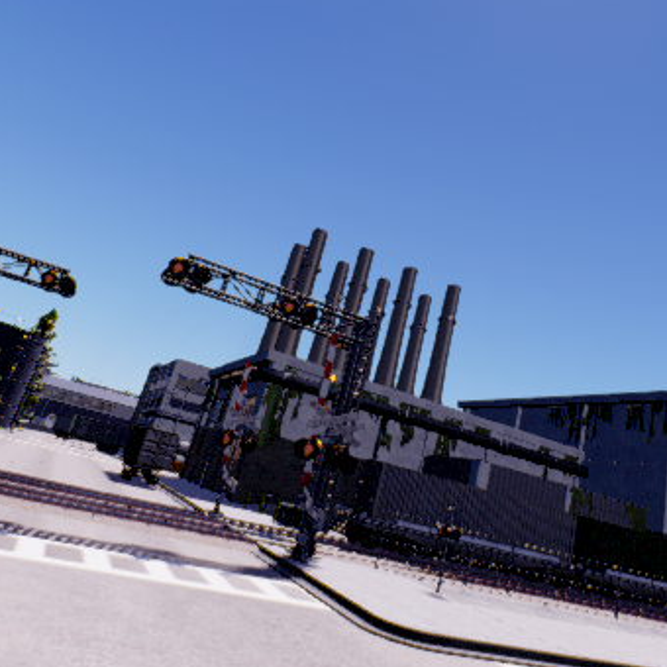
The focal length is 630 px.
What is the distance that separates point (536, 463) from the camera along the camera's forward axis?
55.8 metres

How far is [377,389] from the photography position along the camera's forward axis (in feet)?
165

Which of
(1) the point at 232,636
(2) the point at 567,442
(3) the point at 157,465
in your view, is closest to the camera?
(1) the point at 232,636

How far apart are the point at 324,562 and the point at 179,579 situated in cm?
864

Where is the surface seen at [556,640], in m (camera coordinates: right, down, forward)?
(6.14, 8.26, 17.55)

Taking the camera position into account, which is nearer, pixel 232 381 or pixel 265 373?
pixel 265 373

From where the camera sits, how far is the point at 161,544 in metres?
20.3

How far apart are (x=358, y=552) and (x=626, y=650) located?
546 inches

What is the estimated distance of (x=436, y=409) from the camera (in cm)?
5199

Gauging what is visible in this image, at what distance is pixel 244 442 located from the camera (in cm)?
3376

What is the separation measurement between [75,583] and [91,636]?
10.7 feet

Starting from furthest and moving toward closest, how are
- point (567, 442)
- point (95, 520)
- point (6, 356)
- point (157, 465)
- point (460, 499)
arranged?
point (6, 356), point (567, 442), point (157, 465), point (460, 499), point (95, 520)

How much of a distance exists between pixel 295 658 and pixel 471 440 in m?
43.0

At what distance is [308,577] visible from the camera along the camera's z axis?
1903 cm

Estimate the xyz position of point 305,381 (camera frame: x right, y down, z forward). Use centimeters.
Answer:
(-179, 344, 4754)

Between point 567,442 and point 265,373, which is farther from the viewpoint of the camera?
point 567,442

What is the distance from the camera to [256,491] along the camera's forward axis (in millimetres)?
47012

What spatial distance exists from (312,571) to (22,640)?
1181cm

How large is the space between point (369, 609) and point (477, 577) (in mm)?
16361

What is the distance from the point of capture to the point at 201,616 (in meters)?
12.5

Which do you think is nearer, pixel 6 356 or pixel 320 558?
pixel 320 558

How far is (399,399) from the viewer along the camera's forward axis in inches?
2003

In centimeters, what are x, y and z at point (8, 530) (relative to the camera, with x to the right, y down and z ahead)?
(-763, 463, 1672)
